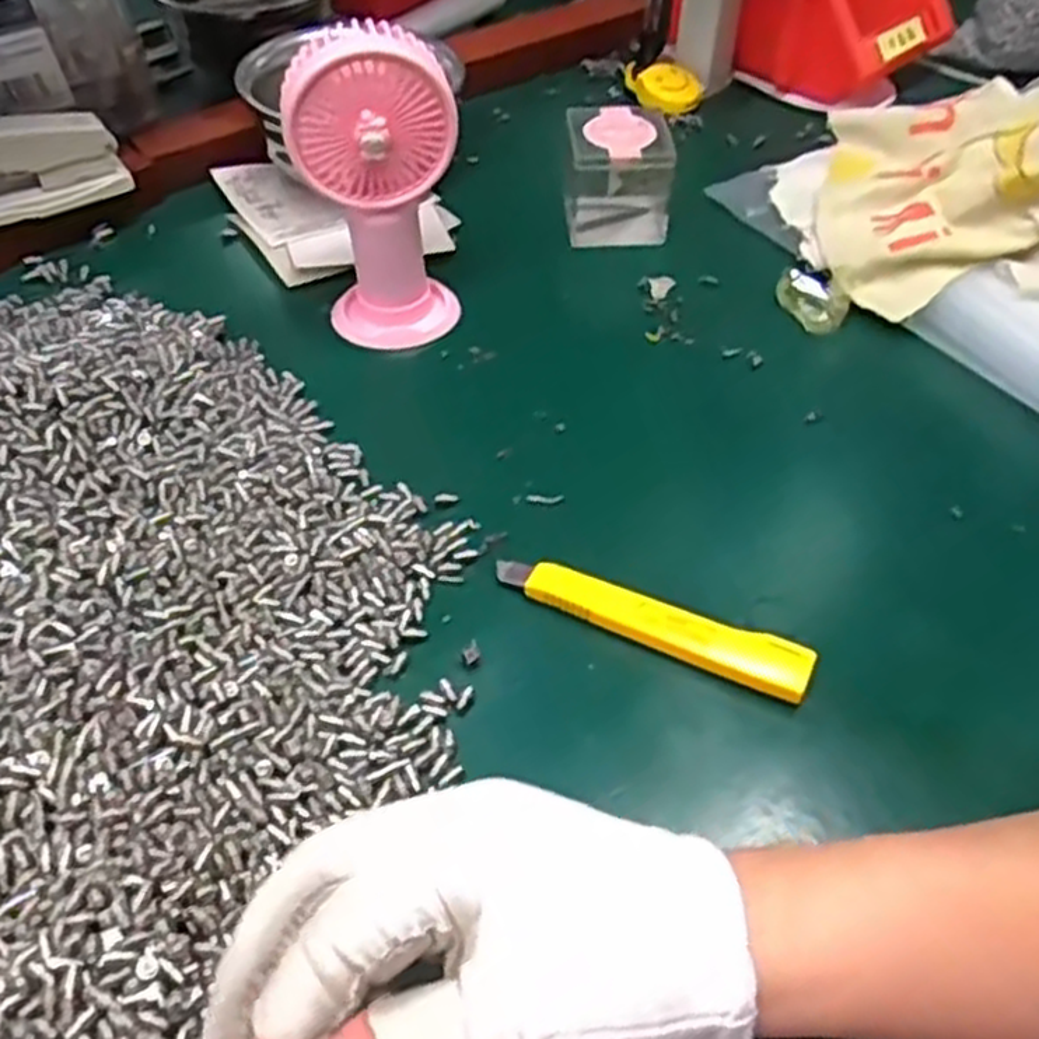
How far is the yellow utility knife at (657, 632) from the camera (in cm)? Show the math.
Edge pixels: (497, 562), (810, 681)
Physical size across the view ≈ 13.0 cm
Size in pixels = √((810 - 497)² + (681 - 562)²) = 335 px
Focal length ≈ 990 px
Distance from the camera = focal length · physical size / size in pixels = 990 · 13.0 / 335 = 38.4 cm
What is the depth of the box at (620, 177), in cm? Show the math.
Edge pixels: (620, 106), (620, 247)
Physical size across the view ≈ 8.1 cm
Size in pixels = 247 - 106 = 141 px
Distance from the camera = focal length · physical size / size in pixels = 990 · 8.1 / 141 = 56.9 cm
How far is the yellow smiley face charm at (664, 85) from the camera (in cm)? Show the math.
Edge pixels: (626, 87), (704, 87)
Physical size across the view ≈ 5.4 cm
Size in pixels = 704 - 626 = 78 px
Distance from the camera = focal length · physical size / size in pixels = 990 · 5.4 / 78 = 68.5 cm
